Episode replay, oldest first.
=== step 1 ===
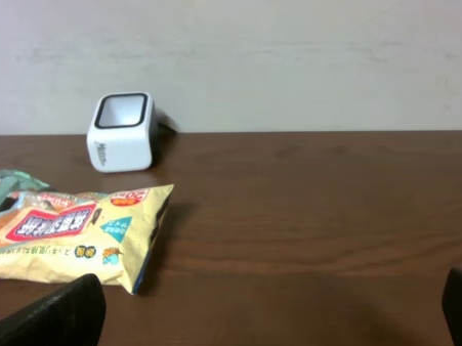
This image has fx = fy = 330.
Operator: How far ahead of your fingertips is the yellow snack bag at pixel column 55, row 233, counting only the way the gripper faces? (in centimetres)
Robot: It's 19.4 cm.
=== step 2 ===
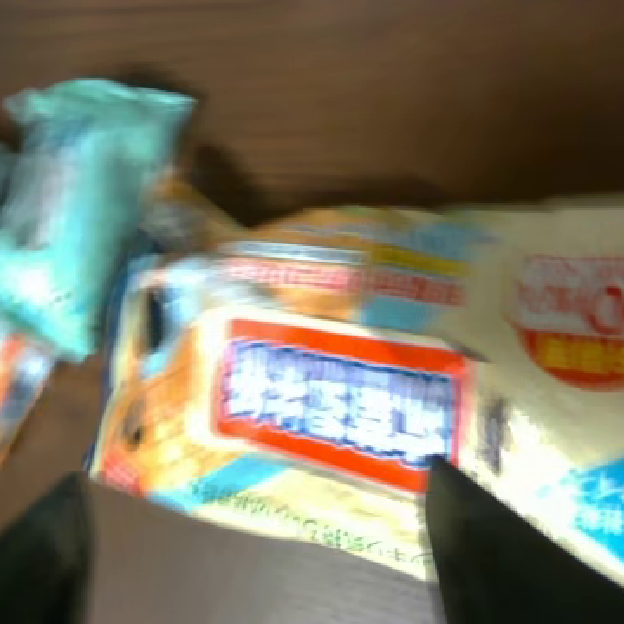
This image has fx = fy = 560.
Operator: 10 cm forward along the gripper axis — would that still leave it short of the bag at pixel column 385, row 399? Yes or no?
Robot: no
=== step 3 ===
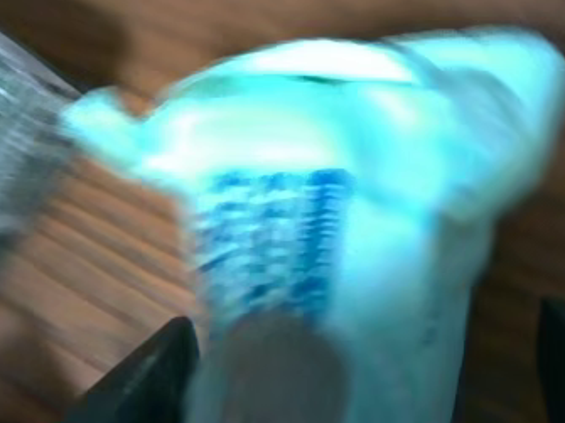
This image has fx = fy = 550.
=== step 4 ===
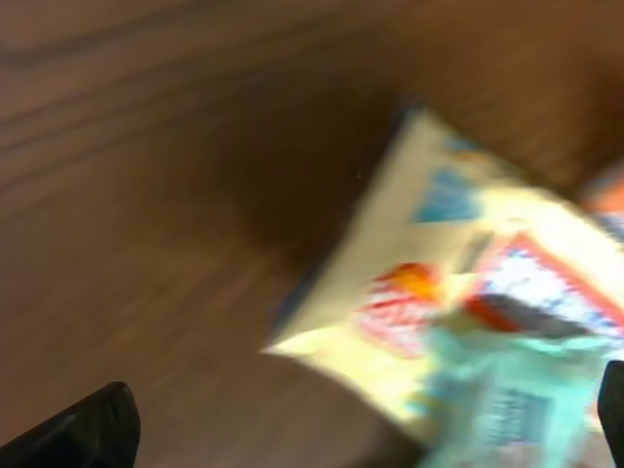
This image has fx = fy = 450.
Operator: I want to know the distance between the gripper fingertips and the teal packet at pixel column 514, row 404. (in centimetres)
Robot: Roughly 12.6 cm.
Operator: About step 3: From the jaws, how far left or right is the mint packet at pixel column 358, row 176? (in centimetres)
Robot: It comes to 0.1 cm right.
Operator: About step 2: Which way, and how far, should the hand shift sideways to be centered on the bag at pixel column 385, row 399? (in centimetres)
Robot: Something like 4.0 cm right.
